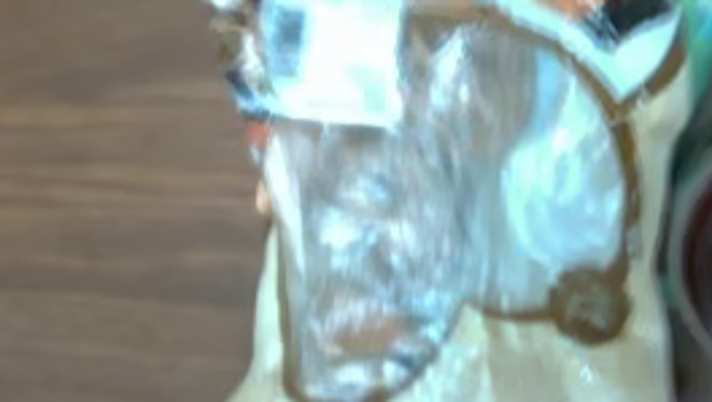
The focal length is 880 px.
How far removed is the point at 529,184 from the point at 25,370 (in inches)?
9.99

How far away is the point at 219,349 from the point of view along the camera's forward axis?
35.5 cm

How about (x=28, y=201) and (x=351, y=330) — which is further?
(x=28, y=201)

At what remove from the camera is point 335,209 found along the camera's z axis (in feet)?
0.90

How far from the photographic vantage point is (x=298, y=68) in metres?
0.27

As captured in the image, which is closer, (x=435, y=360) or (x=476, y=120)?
(x=476, y=120)

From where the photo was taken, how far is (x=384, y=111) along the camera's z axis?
25.6cm

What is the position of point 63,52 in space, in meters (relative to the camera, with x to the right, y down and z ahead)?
(-0.122, -0.062, 0.353)

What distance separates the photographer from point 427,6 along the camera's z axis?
0.815ft

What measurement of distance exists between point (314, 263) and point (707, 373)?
13.1 cm

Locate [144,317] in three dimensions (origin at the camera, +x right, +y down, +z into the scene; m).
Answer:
(-0.089, 0.048, 0.364)

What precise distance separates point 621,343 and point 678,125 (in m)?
0.06

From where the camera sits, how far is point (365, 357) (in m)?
0.28

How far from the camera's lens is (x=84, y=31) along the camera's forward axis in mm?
347

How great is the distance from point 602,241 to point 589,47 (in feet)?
0.18

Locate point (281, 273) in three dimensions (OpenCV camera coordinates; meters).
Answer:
(-0.025, 0.024, 0.295)

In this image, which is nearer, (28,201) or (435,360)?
(435,360)

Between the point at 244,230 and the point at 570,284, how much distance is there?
13.4cm

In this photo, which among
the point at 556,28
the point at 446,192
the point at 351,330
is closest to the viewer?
the point at 556,28

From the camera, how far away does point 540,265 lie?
0.26 metres

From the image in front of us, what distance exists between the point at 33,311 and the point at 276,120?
0.571ft

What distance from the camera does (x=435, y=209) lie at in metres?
0.27

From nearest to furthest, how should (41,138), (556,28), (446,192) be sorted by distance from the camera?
1. (556,28)
2. (446,192)
3. (41,138)
